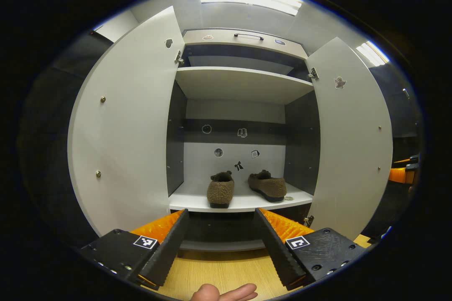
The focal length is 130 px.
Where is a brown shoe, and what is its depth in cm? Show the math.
Location: (221, 187)
Edges: (207, 189), (233, 189)
Span in the image = 233 − 207 = 26 px
Physical span ≈ 7.1 cm
Distance = focal length × physical span / span in the image = 130 × 7.1 / 26 = 35.5 cm
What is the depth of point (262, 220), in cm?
11.5
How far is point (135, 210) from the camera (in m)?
0.164
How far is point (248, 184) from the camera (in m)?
0.572
